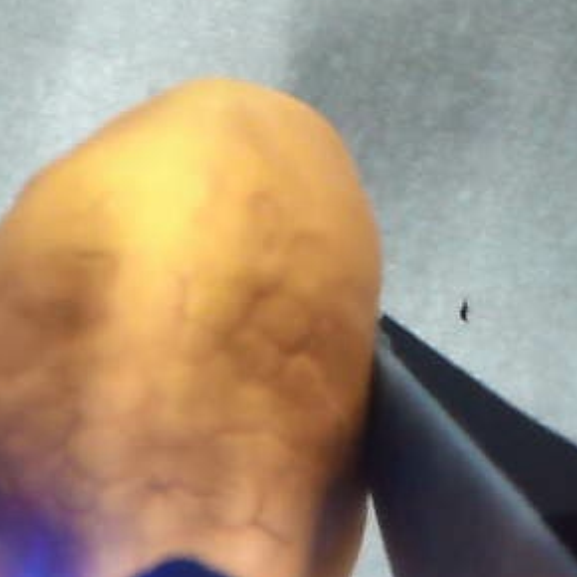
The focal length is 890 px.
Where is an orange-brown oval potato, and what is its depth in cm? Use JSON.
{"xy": [166, 339], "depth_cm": 9.1}
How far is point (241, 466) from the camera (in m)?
0.089
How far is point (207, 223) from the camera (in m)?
0.096
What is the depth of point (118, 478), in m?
0.087
